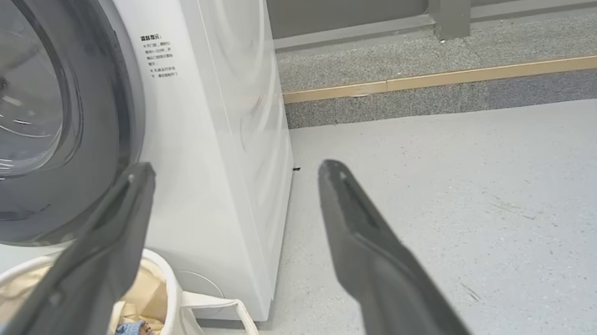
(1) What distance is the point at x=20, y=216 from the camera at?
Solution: 20.1 inches
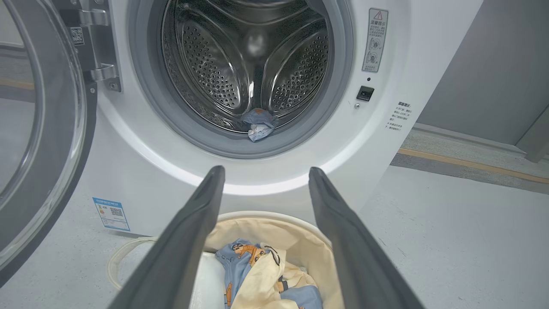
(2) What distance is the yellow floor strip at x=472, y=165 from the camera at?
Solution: 46.4 inches
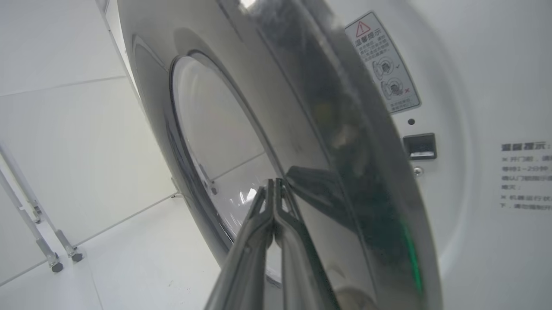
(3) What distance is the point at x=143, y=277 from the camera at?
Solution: 39.3 inches
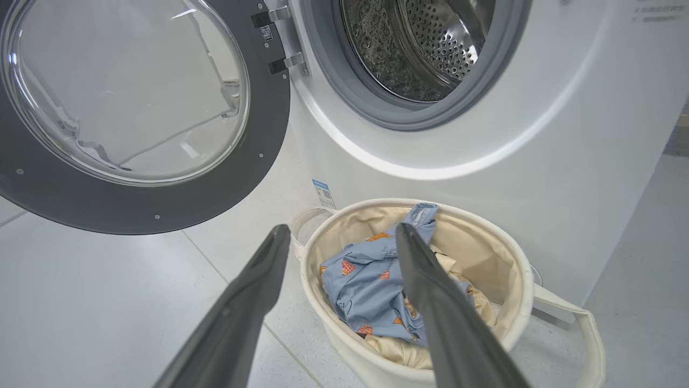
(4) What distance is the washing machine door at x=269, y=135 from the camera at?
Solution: 20.0 inches
